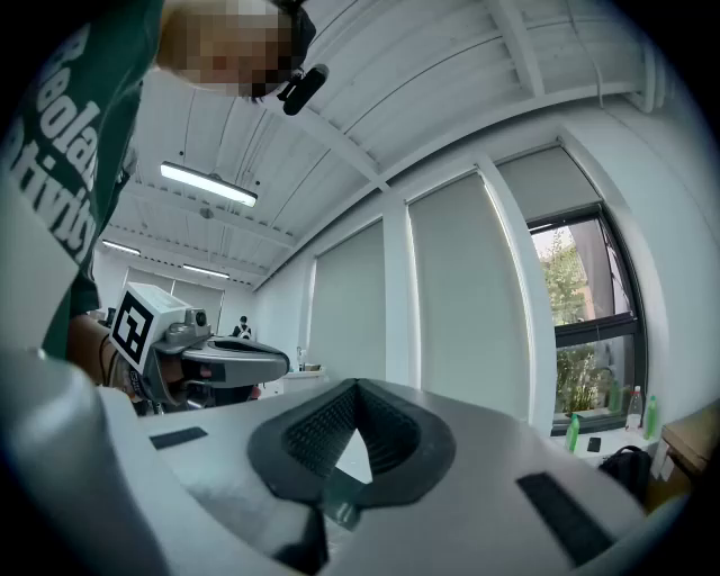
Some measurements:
**Can you see whether the spot at (356, 350) or the spot at (480, 152) is farther from the camera? Reply in plain English.**
Probably the spot at (356, 350).

**As seen in the photo, which lies farther from the camera: the spot at (304, 185) or the spot at (363, 133)? Reply in plain English.**
The spot at (304, 185) is further.

**Please estimate how far the spot at (474, 207) lies from the spot at (304, 185). [m] Reply in plain English.**
approx 1.737 meters

**hey which is further back, the spot at (299, 305) or the spot at (448, 377)
Reply in plain English.**
My answer is the spot at (299, 305).

**From where this photo was taken, how far away is the spot at (474, 207), in m? Reply in plain English.**
Close to 1.126 meters.

